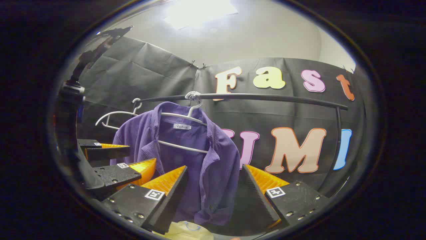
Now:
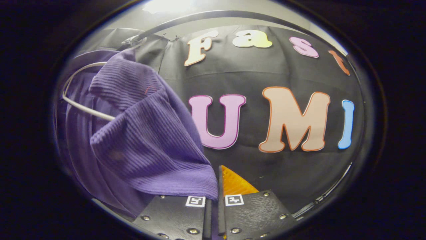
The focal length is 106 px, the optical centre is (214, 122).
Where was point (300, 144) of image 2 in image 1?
[297, 168]
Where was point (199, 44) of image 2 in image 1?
[226, 80]
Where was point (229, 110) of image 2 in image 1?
[246, 143]
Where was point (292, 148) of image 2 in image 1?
[290, 170]
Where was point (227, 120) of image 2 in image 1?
[244, 150]
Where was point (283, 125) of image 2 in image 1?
[284, 155]
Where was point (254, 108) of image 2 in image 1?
[264, 142]
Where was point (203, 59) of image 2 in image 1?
[228, 97]
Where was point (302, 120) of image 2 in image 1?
[299, 151]
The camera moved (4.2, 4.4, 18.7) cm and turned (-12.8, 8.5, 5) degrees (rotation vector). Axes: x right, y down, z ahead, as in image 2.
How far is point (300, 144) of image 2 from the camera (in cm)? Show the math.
In image 1: (297, 168)
Lens distortion: too large to triangulate
Depth: about 33.6 cm
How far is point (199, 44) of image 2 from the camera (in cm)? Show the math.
In image 1: (226, 80)
Lens distortion: too large to triangulate
Depth: about 58.7 cm
